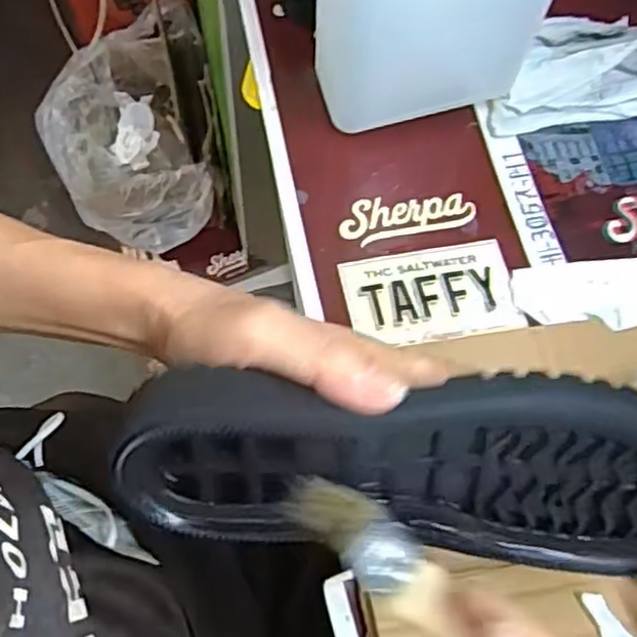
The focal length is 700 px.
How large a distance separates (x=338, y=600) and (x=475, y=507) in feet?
0.416

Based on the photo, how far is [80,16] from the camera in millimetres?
1348

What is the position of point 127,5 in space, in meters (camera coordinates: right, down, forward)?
(-0.366, -0.598, 1.308)

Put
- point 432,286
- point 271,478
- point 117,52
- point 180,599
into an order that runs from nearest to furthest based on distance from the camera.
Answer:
point 271,478 < point 180,599 < point 432,286 < point 117,52

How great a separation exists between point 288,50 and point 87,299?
0.325 metres

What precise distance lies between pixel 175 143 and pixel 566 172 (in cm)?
89.6

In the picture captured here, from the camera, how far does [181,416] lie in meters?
0.238

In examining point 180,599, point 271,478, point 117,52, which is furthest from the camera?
point 117,52

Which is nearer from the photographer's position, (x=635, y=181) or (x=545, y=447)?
(x=545, y=447)

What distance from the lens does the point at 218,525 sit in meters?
0.273

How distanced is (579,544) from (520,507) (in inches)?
1.21

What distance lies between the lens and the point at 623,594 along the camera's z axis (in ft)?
1.222

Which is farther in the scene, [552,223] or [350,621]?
[552,223]

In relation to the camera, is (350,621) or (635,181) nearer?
(350,621)

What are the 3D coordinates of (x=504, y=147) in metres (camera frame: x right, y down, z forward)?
(0.127, -0.118, 0.495)

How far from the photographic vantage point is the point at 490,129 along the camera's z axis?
0.498 meters

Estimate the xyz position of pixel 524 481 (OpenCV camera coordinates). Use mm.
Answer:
(79, 63, 277)

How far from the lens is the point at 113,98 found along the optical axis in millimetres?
1200

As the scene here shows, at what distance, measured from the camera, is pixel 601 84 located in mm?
505

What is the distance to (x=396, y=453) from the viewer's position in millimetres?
262

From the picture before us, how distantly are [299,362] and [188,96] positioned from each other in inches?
45.20

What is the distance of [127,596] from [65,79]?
1.021 m

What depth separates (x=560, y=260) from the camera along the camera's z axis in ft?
1.510
